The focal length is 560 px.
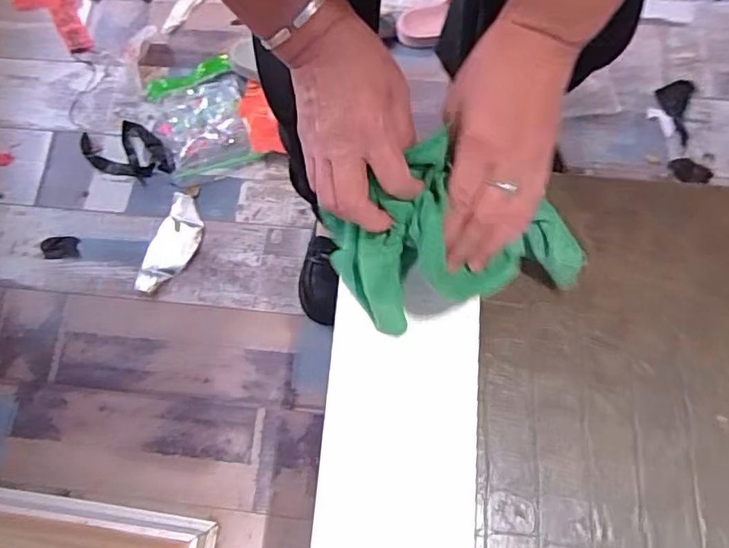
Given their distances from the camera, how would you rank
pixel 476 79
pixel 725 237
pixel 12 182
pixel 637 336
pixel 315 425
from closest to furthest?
pixel 476 79 < pixel 637 336 < pixel 725 237 < pixel 315 425 < pixel 12 182

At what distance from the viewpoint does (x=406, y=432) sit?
43.8 centimetres

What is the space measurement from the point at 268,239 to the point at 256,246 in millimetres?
25

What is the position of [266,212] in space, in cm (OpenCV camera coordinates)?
(-18.5, -11.3, 102.6)

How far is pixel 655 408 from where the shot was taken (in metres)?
0.45

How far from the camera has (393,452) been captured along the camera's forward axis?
43.1 centimetres

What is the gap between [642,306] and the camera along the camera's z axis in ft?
1.57

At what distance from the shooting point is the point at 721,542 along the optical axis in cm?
40.8

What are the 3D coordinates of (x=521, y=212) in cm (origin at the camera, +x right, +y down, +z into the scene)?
(10.6, -4.1, 40.2)

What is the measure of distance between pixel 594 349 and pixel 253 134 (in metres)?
0.79

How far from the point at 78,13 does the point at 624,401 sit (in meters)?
1.23

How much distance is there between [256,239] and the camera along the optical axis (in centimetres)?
100.6

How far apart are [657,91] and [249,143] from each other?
78.1 centimetres

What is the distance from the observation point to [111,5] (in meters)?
1.16

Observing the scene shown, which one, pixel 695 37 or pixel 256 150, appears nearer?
pixel 256 150

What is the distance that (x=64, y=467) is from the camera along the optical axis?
0.81 metres

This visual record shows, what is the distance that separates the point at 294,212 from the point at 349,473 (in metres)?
0.67

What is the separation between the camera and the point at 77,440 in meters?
0.84

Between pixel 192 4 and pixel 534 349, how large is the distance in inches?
41.43

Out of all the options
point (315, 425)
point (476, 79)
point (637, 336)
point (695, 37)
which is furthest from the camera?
point (695, 37)

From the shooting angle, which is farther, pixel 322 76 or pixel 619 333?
pixel 619 333

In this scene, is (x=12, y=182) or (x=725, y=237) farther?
(x=12, y=182)

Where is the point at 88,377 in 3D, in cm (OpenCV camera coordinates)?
(-46.4, 17.2, 87.4)
